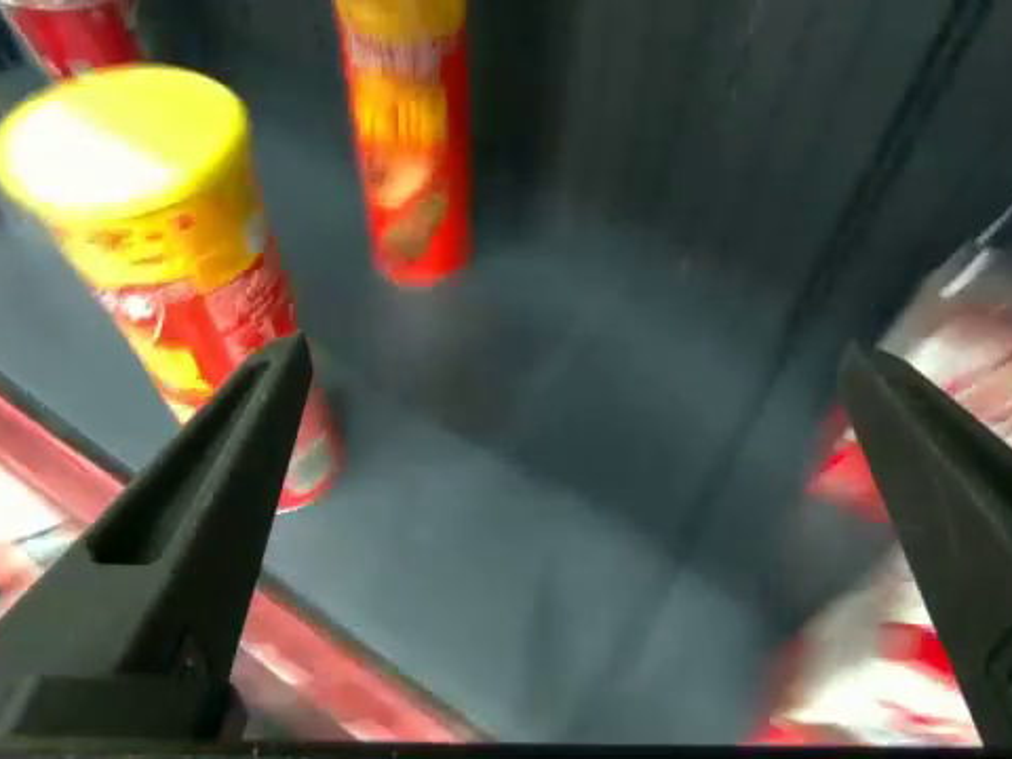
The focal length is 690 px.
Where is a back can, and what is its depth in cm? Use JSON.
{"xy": [405, 138], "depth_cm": 39.0}
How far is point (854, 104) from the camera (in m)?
0.35
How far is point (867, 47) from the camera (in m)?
0.33
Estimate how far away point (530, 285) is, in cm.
47.2
